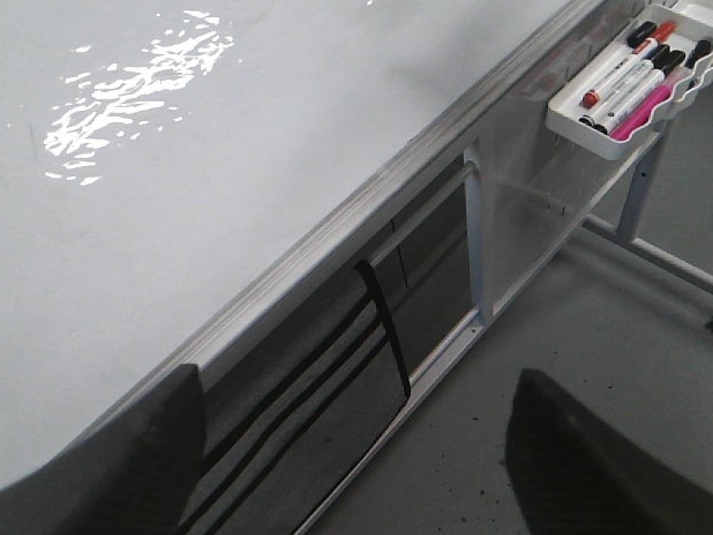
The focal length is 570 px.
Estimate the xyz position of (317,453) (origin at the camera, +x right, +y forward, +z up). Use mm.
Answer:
(-38, 564, -181)

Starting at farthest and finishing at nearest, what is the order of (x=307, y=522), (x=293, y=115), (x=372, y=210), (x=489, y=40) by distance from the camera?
(x=307, y=522) → (x=489, y=40) → (x=372, y=210) → (x=293, y=115)

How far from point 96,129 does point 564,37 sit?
325mm

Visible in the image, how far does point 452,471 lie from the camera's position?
1072 millimetres

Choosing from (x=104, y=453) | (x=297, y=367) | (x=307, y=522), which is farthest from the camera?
(x=307, y=522)

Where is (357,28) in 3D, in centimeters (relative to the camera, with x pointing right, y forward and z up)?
(0.0, 33.5, 14.3)

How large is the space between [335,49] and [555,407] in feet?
0.927

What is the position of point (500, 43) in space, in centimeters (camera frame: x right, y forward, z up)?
(9.9, 38.8, 15.4)

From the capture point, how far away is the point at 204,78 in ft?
0.980

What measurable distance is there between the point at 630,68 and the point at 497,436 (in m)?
0.735

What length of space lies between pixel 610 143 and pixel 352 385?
12.99 inches

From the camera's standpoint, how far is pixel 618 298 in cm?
120.5

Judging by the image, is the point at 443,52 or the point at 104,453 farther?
the point at 443,52

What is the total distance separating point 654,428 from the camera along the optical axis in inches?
41.41

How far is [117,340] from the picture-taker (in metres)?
0.296

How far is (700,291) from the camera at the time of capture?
117.9 centimetres

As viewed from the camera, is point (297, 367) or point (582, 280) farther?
point (582, 280)

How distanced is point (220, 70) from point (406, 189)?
14.1 cm

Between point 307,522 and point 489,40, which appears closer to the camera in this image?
point 489,40

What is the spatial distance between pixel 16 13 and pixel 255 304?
0.596 ft

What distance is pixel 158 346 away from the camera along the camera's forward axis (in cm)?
30.7

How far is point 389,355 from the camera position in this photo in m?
0.563

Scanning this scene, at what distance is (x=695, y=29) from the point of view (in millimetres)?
590
